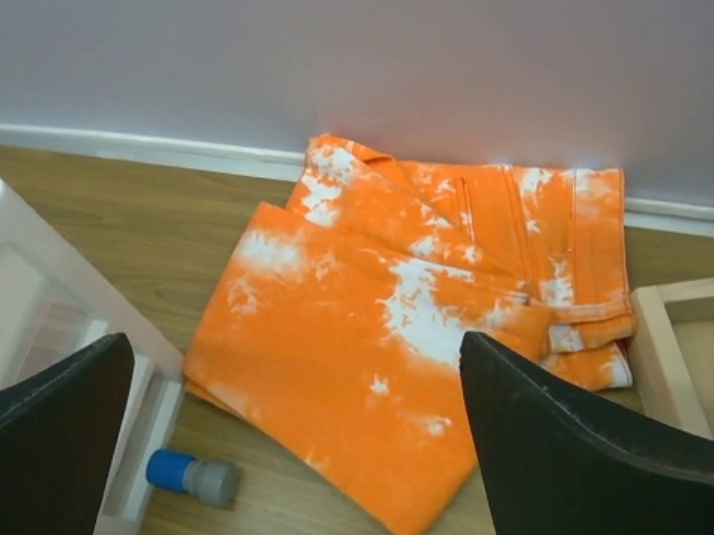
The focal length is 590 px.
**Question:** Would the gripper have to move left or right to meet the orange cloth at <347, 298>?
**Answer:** right

